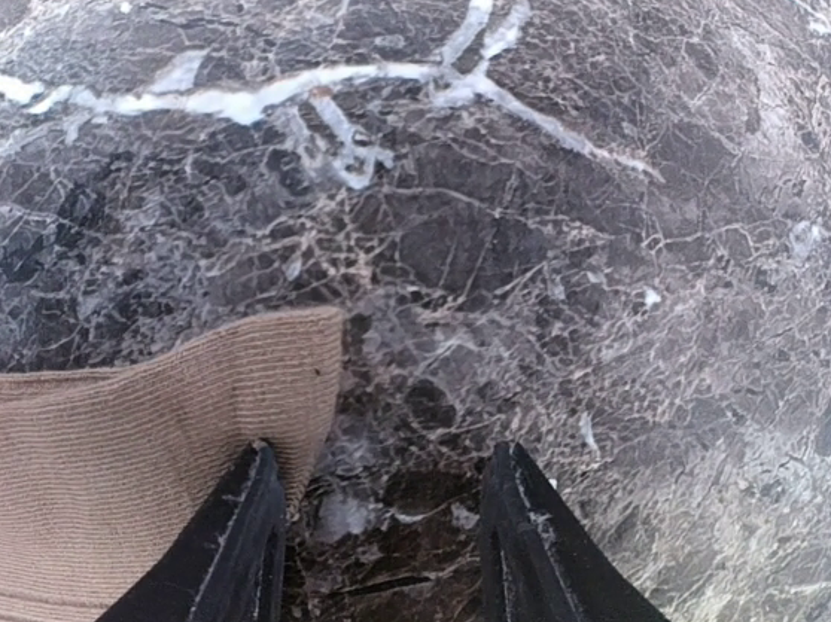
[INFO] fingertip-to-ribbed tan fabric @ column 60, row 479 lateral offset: Left: 6.8 cm.
